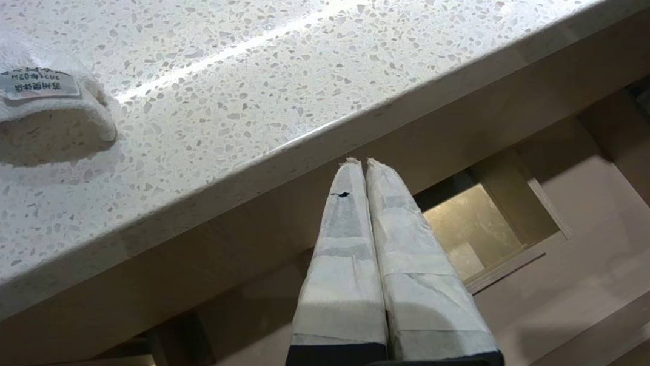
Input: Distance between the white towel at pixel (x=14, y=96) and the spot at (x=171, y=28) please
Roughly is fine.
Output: 9 cm
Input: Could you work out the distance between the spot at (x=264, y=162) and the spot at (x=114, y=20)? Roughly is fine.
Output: 12 cm
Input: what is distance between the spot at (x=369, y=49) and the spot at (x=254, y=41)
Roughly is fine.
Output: 6 cm
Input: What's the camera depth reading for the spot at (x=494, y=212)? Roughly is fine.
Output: 79 cm
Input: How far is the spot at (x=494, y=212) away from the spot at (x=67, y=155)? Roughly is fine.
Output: 77 cm
